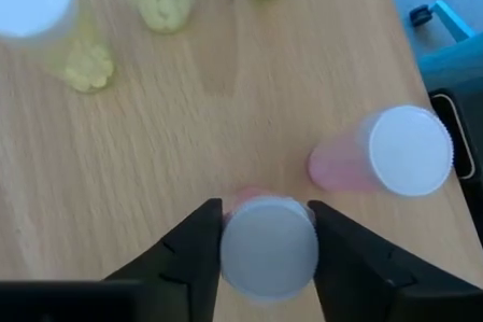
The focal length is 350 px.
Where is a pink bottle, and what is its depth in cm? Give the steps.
Position in the image: (391, 154)
Edge pixels: (380, 112), (380, 189)
Size in the image = 189 - 112 = 77 px
True size ≈ 2.2 cm
Distance = focal length · true size / size in the image = 350 · 2.2 / 77 = 10.0 cm
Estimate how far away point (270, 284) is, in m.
0.09
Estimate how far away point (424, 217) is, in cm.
16.3
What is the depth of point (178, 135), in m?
0.15
